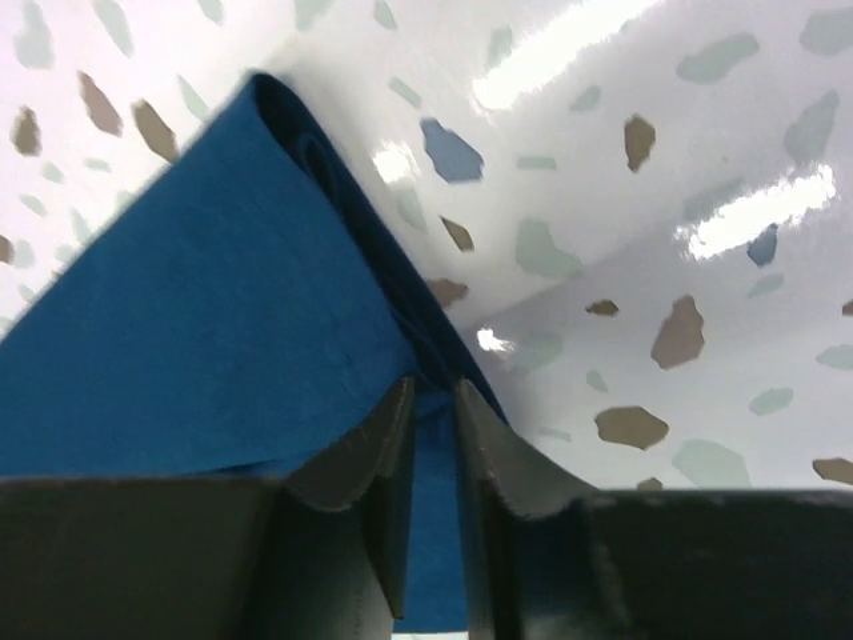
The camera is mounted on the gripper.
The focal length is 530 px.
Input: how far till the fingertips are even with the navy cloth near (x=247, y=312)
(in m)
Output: around 0.039 meters
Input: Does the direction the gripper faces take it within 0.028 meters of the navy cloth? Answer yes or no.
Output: no
